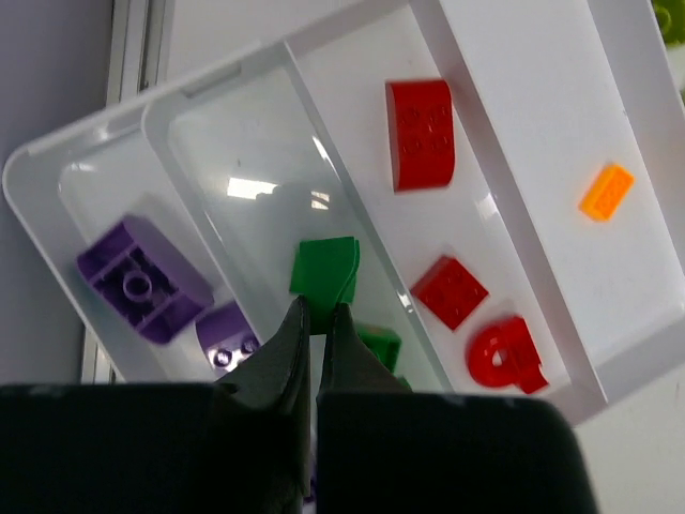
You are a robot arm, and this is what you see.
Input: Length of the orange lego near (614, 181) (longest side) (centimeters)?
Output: 3.5
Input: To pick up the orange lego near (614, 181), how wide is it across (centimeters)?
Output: 1.9
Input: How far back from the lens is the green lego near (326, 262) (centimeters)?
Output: 13.8
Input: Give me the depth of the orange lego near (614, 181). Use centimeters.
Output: 25.8
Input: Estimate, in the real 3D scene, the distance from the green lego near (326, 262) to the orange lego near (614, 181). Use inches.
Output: 8.6
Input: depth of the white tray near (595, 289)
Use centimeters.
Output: 27.4
